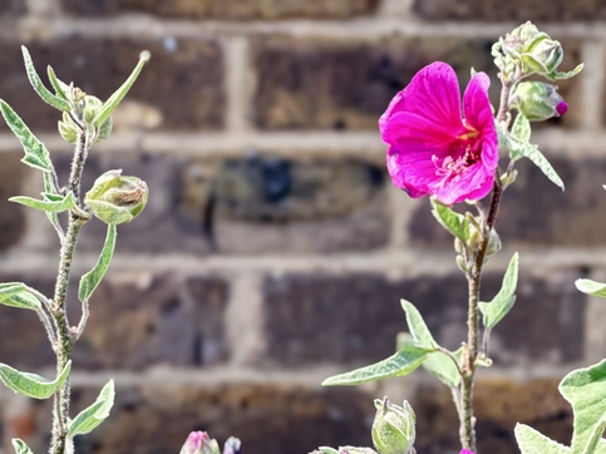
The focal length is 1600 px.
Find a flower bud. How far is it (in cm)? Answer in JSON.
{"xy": [117, 197], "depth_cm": 47.4}
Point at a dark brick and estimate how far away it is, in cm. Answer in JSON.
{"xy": [360, 79], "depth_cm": 89.2}
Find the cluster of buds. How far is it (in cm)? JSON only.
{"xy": [527, 63], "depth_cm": 52.3}
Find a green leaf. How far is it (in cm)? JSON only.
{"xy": [591, 420], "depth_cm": 43.5}
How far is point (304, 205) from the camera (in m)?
0.907
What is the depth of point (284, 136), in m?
0.897
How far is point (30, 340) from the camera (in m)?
0.901
